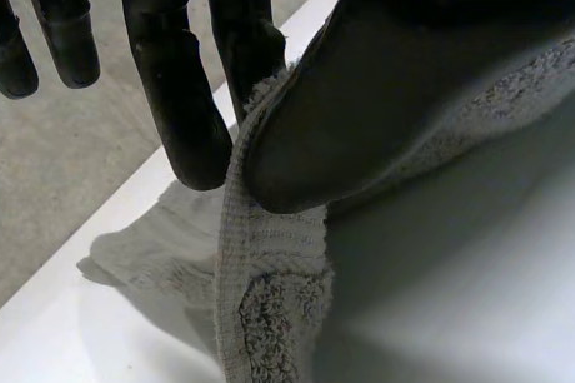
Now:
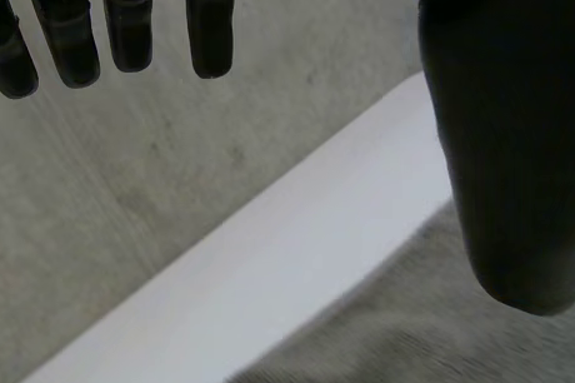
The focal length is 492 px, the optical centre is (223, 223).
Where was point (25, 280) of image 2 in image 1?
[31, 163]
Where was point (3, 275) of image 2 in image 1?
[8, 160]
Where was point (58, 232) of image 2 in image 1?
[54, 111]
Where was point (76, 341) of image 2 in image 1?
[93, 216]
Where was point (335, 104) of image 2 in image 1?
out of view
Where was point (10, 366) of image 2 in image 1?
[34, 246]
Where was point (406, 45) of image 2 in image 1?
out of view
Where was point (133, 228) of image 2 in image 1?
[129, 100]
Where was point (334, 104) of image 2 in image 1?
out of view
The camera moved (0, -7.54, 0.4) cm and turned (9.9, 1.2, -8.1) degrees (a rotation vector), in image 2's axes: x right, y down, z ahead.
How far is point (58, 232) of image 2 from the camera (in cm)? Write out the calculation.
Same point in image 1: (54, 111)
Lens distortion: small
Without the rotation = (54, 111) rotated by (-9.9, -1.2, 8.1) degrees = (59, 174)
Shift in y = 174 - 232 = -58 px
Pixels from centre = 174 - 223 = -49 px
Depth = (focal length * move down - pixels from centre * move ahead) / shift = (492 * (-7.54) - (-49) * 0.4) / (-58) = (-3709.68 - (-19.6)) / (-58) = -3690.08 / (-58) = 63.6 cm
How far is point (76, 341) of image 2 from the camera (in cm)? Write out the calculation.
Same point in image 1: (93, 216)
Lens distortion: small
Without the rotation = (93, 216) rotated by (-9.9, -1.2, 8.1) degrees = (77, 282)
Shift in y = 282 - 341 = -59 px
Pixels from centre = 282 - 223 = 59 px
Depth = (focal length * move down - pixels from centre * move ahead) / shift = (492 * (-7.54) - 59 * 0.4) / (-59) = (-3709.68 - 23.6) / (-59) = -3733.28 / (-59) = 63.3 cm
